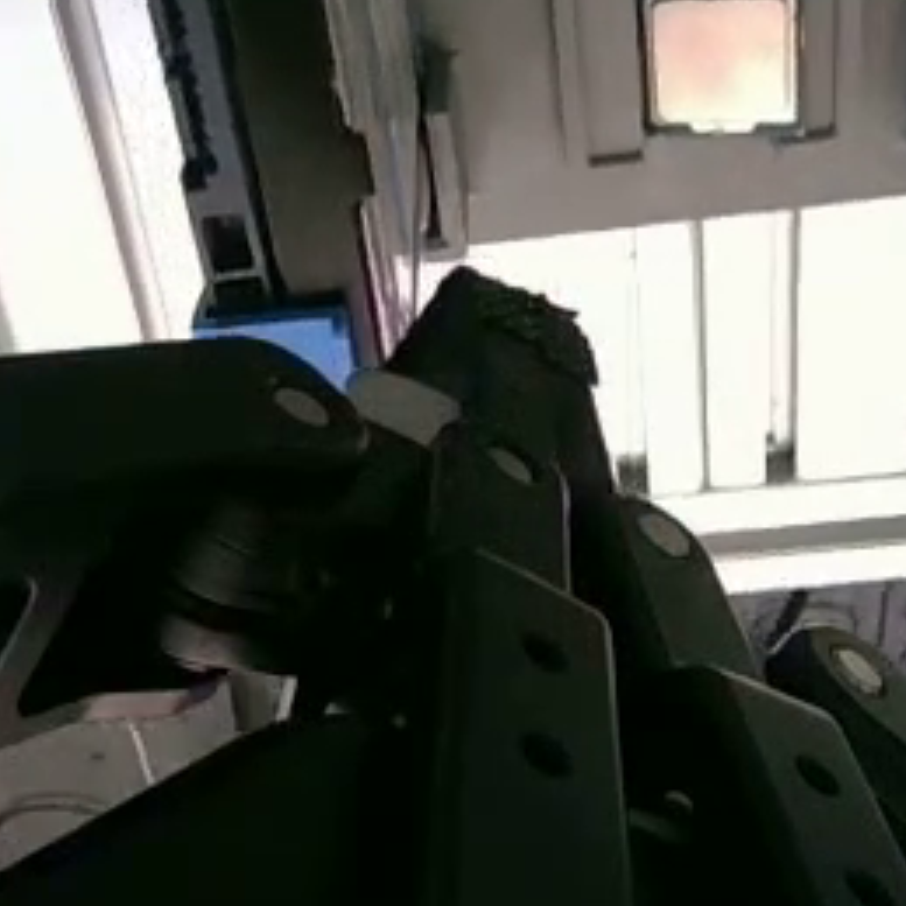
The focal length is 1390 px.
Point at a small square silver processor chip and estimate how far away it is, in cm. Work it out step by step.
Pixel: (718, 33)
Endpoints: (648, 54), (795, 54)
Size in pixels = 795 - 648 = 147 px
True size ~ 3.1 cm
Depth = focal length * true size / size in pixels = 1390 * 3.1 / 147 = 29.3 cm
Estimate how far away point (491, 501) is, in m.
0.113
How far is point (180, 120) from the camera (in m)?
0.171
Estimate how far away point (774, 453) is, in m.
0.382
